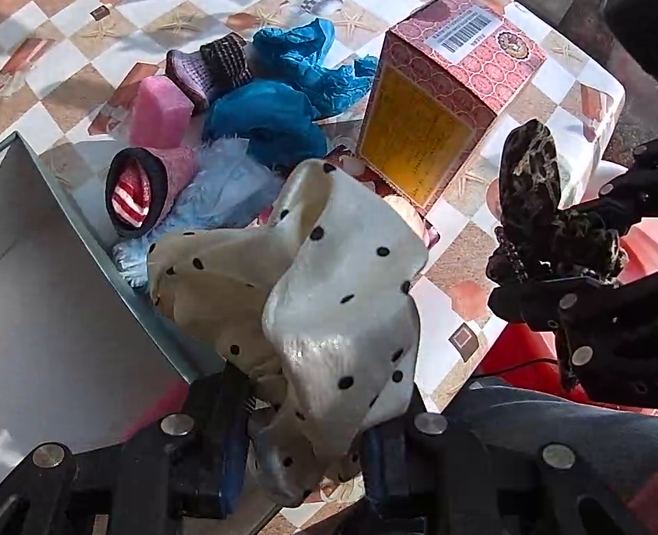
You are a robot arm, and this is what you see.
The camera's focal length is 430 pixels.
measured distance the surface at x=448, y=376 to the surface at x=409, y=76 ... 21.0 centimeters
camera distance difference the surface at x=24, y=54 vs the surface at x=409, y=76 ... 12.8 centimeters
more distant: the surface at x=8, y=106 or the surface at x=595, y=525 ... The surface at x=8, y=106
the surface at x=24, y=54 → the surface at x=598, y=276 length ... 55.5 centimeters
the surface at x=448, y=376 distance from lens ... 30.6 centimeters
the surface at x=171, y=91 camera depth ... 28.4 centimeters
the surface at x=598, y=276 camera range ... 14.6 centimeters
